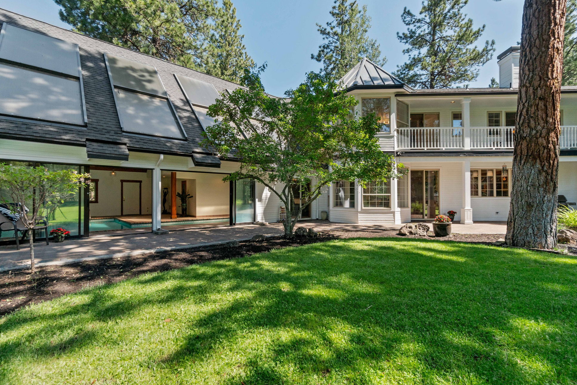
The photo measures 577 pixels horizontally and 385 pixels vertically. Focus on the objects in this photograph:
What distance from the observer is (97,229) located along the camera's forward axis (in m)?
9.61

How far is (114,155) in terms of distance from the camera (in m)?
6.73

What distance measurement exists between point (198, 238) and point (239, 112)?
11.9 feet

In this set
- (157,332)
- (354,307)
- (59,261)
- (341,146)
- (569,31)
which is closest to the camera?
(157,332)

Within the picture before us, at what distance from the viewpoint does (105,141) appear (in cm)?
690

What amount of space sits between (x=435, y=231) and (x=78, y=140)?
979 cm

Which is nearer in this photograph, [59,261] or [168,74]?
[59,261]

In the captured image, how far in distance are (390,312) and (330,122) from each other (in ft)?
17.4

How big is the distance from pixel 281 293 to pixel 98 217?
1410cm

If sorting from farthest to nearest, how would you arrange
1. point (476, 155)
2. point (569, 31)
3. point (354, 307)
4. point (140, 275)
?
point (569, 31)
point (476, 155)
point (140, 275)
point (354, 307)

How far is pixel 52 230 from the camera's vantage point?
6715mm

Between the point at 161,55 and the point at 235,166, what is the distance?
40.4 ft

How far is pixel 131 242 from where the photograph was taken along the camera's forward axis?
6617mm

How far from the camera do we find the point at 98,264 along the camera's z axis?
4.55 meters

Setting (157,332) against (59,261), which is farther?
(59,261)

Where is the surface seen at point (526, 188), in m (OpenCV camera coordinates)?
(4.98, -0.09, 5.38)

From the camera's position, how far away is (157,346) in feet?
6.83

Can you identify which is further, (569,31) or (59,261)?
(569,31)

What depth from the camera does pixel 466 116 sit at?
10.8 m

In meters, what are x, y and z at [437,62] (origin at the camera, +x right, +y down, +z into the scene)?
(11.29, -9.76, 19.70)

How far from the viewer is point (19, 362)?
1917 mm

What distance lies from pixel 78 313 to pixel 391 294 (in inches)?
131

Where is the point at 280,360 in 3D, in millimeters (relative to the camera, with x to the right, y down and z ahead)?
(-58, 1221, 1879)
